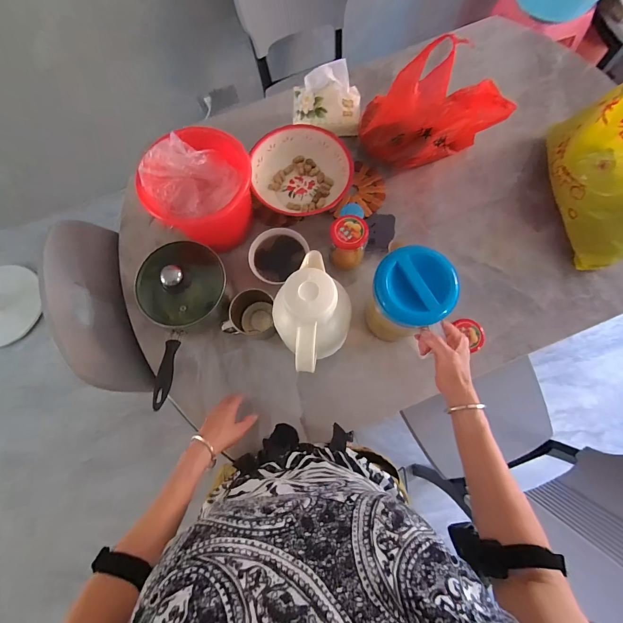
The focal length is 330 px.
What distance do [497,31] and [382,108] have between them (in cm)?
53.6

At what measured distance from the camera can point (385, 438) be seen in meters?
1.310

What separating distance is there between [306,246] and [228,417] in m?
0.376

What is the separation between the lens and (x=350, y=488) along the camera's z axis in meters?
0.315

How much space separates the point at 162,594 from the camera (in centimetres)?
21.4

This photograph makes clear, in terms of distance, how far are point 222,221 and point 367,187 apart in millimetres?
354

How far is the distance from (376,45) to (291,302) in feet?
4.300

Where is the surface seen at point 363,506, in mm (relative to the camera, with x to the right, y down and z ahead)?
(43, 162, 272)

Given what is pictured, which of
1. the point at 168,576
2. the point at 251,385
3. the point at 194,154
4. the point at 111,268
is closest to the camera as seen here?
the point at 168,576

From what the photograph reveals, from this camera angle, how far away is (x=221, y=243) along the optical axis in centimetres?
69.9

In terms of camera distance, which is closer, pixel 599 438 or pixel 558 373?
pixel 599 438

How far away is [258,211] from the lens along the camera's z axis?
749mm

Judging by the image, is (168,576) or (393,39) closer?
(168,576)

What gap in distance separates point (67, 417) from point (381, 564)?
5.055ft

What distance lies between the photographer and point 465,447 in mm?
448

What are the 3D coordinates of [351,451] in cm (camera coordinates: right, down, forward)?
(6.4, 22.2, 51.8)

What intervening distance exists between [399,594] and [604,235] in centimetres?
73.0

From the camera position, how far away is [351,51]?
49.20 inches

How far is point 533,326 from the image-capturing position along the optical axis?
67.9 centimetres

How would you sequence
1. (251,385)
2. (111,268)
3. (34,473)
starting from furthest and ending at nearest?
1. (34,473)
2. (111,268)
3. (251,385)

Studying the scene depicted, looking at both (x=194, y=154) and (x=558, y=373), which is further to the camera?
(x=558, y=373)

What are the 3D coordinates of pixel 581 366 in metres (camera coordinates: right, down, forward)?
(1.116, 0.228, 1.350)

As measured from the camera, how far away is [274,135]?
0.741 m
